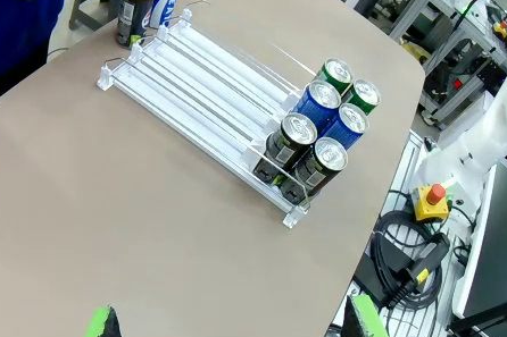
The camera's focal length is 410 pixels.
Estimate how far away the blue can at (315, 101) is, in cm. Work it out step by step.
True size ≈ 5.2 cm
Opposite edges: (303, 93), (333, 114)
Apparent size = √((333 − 303)² + (114 − 93)²) = 37 px
Distance from the camera = focal length × true size / apparent size = 410 × 5.2 / 37 = 57.6 cm
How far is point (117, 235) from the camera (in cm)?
52.6
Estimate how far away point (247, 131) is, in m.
0.661
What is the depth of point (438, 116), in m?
2.265
